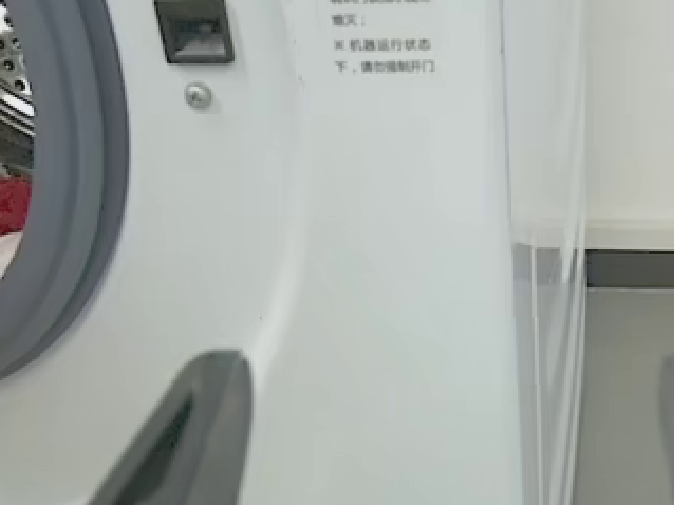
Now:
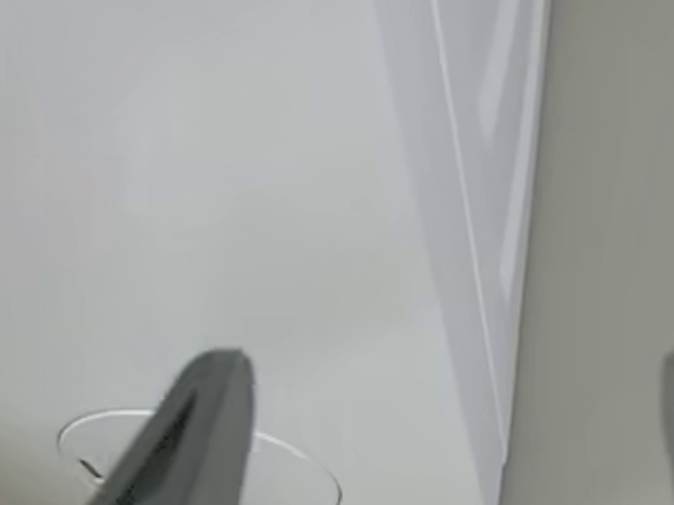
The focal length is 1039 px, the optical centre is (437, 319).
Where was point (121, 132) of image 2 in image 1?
out of view
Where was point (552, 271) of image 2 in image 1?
out of view
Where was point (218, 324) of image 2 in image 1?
out of view
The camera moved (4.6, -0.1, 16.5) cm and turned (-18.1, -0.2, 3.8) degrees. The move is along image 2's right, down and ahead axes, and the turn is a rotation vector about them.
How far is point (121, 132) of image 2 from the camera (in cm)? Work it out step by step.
In image 1: out of view, so can't triangulate
Depth by eye ≈ 25.8 cm
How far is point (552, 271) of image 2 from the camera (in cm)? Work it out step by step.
In image 1: out of view, so can't triangulate
Depth by eye ≈ 57.0 cm
